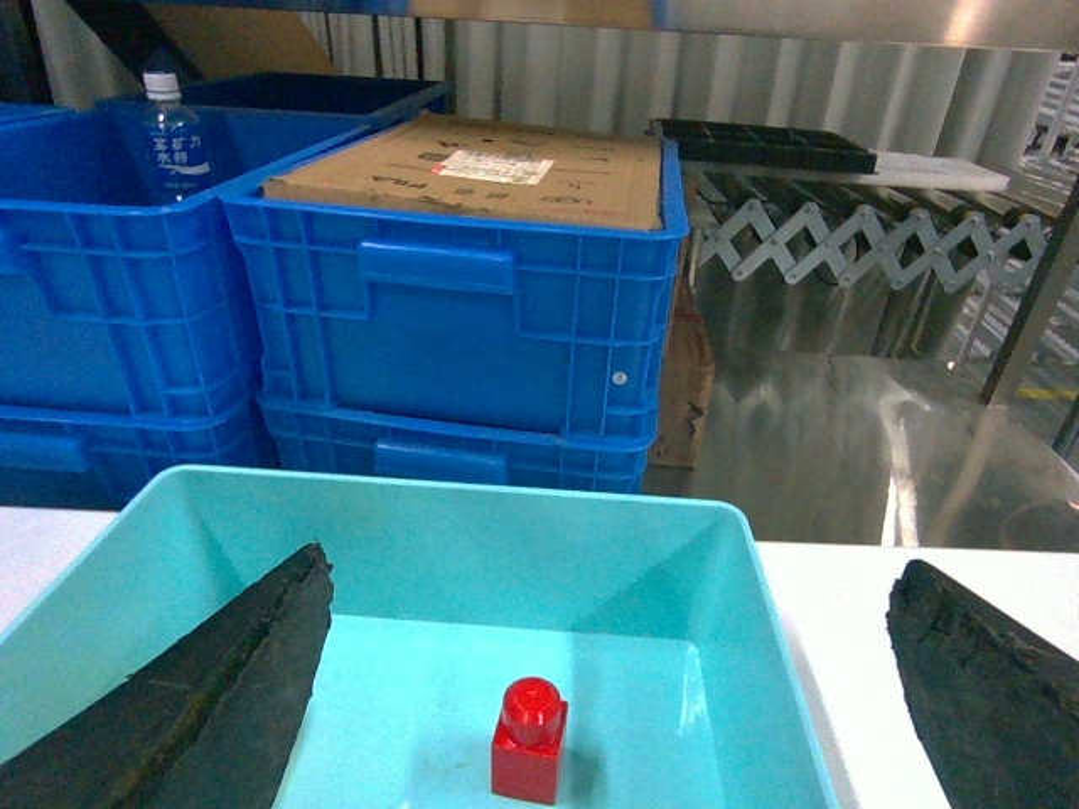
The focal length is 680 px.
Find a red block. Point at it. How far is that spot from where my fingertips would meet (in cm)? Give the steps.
Where the fingertips would meet: pixel (608, 574), depth ≈ 10.1 cm
Red block: pixel (531, 739), depth ≈ 29.7 cm
Ahead = object depth − fingertip depth = 29.7 − 10.1 = 19.6 cm
Right of the fingertips ≈ -1.6 cm
Down from the fingertips ≈ 11.7 cm
Straight-line distance = √(ahead² + right² + down²) = √(19.6² + (-1.6)² + 11.7²) = 22.9 cm
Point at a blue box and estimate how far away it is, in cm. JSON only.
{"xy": [424, 540], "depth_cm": 37.8}
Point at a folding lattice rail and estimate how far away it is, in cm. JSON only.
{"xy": [843, 245], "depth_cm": 135.2}
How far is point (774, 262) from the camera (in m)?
1.359
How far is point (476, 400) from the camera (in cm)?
50.7
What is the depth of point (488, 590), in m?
0.393
